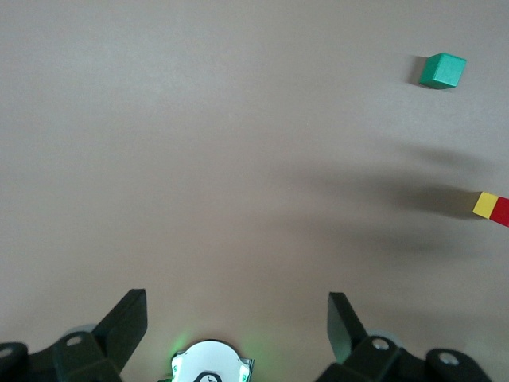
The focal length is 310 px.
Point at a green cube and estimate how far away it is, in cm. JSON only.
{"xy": [444, 68], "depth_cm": 55.4}
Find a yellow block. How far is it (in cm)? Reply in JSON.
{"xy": [487, 202], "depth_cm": 65.0}
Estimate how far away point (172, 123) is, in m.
0.61
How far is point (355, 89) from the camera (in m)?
0.61
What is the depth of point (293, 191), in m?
0.65
